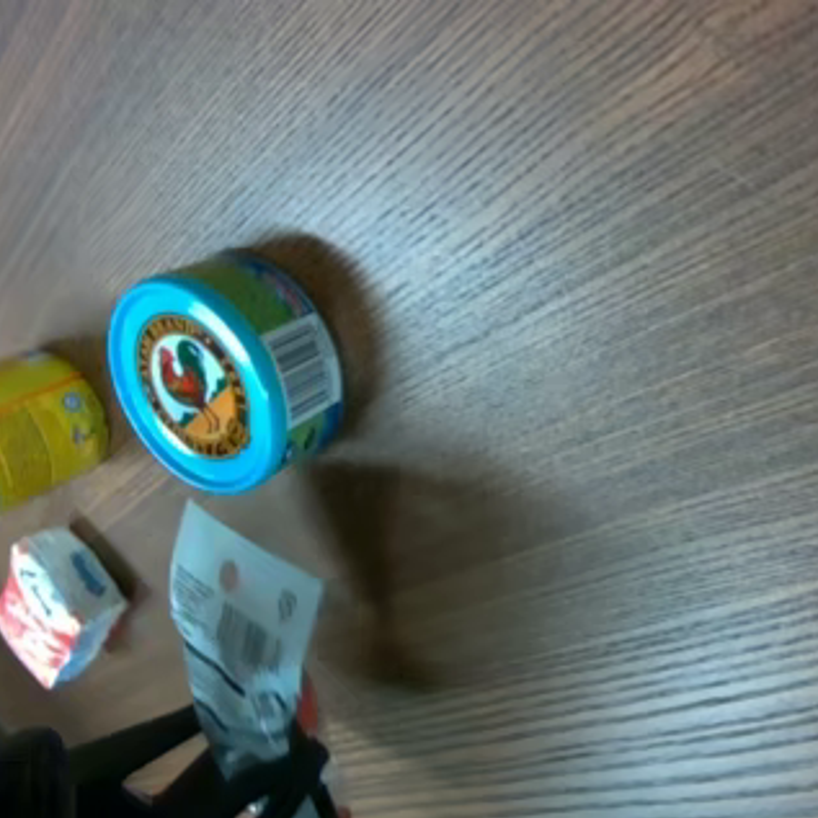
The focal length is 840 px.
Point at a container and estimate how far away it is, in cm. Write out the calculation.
Location: (220, 344)
Endpoints: (169, 272), (280, 467)
Apparent size = √((280 - 169)² + (467 - 272)²) = 224 px
Actual size ≈ 6.6 cm
Distance from the camera = focal length · actual size / apparent size = 840 · 6.6 / 224 = 24.8 cm
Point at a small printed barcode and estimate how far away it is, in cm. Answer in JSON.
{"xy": [251, 648], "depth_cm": 24.8}
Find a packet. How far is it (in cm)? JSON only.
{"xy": [60, 605], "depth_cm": 37.9}
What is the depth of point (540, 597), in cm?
26.9
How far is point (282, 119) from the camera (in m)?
0.242
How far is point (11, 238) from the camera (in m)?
0.332
